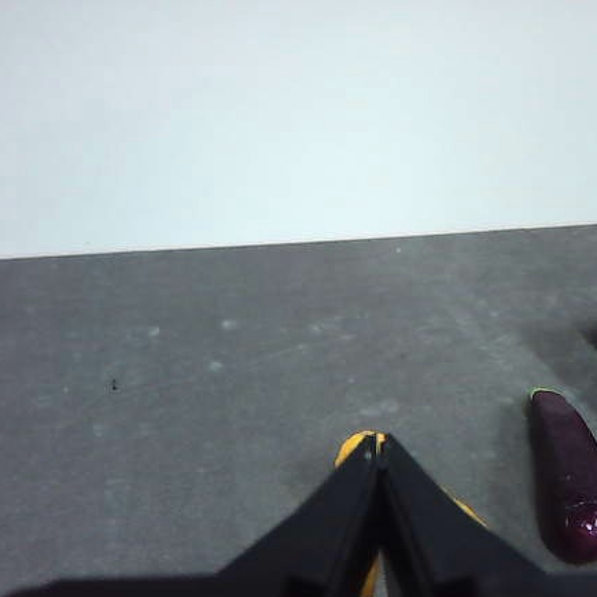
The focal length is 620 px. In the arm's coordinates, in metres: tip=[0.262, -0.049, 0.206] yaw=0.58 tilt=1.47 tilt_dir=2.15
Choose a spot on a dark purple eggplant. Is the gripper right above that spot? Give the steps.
Dark purple eggplant: pixel (574, 476)
Spot straight below the gripper: below the image
Gap right in the image ~ 0.125 m
Gap up in the image ~ 0.188 m
Image right, in the arm's axes = (cos(yaw), sin(yaw)) = (cos(0.58), sin(0.58)) = (0.836, 0.548)
Image up, in the arm's axes = (-sin(yaw), cos(yaw)) = (-0.548, 0.836)
Move = gap right * image right + gap up * image up = 0.125 * (0.836, 0.548) + 0.188 * (-0.548, 0.836) = (0.001, 0.226) m
Goal = tip + move = (0.262, -0.049) + (0.001, 0.226) = (0.263, 0.177) m
Distance to move = sqrt(0.001**2 + 0.226**2) = 0.226 m
Lined up (within 0.02 m)? 0.226 >= 0.02, so no
